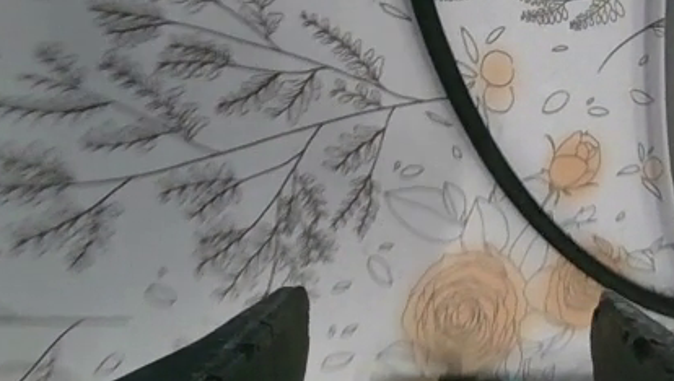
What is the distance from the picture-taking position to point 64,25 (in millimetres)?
169

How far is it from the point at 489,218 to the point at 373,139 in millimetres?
42

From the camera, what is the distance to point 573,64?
0.654 ft

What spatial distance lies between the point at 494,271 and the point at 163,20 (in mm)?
111

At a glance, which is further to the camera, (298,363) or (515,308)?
(515,308)

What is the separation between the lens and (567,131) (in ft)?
0.66

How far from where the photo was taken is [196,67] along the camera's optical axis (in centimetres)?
17.6

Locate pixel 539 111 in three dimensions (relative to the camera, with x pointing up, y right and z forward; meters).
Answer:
(0.023, 0.059, 0.199)

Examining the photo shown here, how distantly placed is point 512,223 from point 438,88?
0.150ft

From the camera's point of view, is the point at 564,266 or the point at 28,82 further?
the point at 564,266

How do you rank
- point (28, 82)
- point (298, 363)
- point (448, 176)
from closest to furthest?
point (298, 363)
point (28, 82)
point (448, 176)

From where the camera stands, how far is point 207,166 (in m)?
0.18

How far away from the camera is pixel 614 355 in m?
0.12

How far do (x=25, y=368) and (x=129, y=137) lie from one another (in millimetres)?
60

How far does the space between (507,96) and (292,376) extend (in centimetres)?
10.2

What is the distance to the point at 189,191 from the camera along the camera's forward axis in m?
0.18

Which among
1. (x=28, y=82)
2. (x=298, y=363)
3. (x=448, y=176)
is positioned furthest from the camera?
(x=448, y=176)

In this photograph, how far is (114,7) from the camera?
0.560 ft

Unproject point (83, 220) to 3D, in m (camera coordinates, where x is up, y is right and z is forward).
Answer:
(-0.007, -0.058, 0.175)

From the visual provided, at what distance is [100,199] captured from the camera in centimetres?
17.6

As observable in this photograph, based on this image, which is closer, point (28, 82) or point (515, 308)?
point (28, 82)

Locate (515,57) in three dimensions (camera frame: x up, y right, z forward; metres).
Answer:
(0.038, 0.051, 0.195)

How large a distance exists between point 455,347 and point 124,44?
0.12 m
